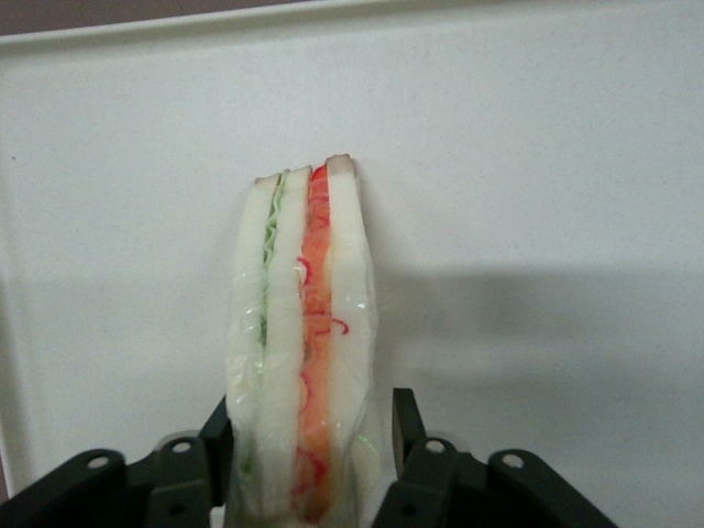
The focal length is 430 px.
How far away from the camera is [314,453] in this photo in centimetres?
12.2

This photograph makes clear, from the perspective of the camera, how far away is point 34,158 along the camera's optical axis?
212 mm

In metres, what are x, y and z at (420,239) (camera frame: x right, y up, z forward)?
(0.030, 0.014, 0.196)

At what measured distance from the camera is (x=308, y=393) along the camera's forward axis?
128 mm

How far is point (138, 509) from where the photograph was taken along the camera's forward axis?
95 millimetres

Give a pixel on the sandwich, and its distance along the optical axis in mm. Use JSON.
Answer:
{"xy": [303, 319], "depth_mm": 137}

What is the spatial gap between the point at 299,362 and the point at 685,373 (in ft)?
0.580

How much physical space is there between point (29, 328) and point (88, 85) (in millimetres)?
131

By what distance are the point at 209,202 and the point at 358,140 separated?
0.077 metres

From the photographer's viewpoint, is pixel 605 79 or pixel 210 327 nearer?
pixel 605 79

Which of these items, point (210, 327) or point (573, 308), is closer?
point (573, 308)

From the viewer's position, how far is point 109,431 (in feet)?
0.762

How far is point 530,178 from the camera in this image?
0.186m

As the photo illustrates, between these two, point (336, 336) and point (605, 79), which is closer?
point (336, 336)

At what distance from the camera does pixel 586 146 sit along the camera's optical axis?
181 millimetres

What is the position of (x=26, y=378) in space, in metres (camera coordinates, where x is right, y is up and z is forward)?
(-0.180, -0.060, 0.233)

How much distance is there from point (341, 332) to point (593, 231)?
12.5cm

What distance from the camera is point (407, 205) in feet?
0.637
